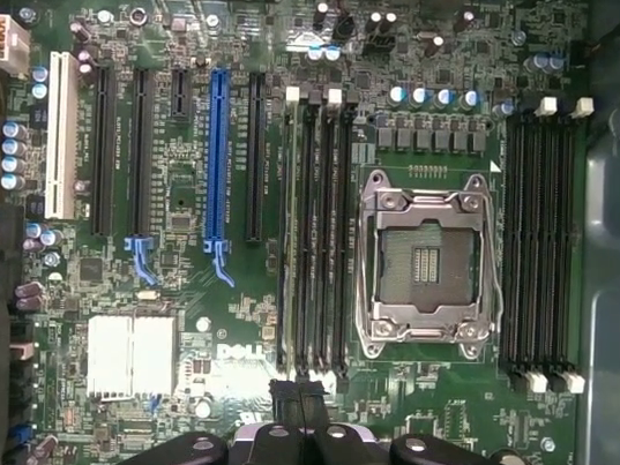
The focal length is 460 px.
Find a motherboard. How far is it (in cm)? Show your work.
Pixel: (281, 189)
Endpoints: (24, 245), (578, 236)
Size in pixels = √((578 - 24)² + (245 - 236)²) = 554 px
True size ≈ 30.7 cm
Distance = focal length × true size / size in pixels = 460 × 30.7 / 554 = 25.5 cm
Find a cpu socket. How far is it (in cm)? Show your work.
Pixel: (427, 276)
Endpoints: (427, 342), (430, 191)
Size in pixels = √((430 - 427)² + (342 - 191)²) = 151 px
True size ≈ 8.4 cm
Distance = focal length × true size / size in pixels = 460 × 8.4 / 151 = 25.6 cm
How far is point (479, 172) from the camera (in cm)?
25.8
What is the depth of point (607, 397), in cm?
24.2
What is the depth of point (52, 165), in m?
0.236
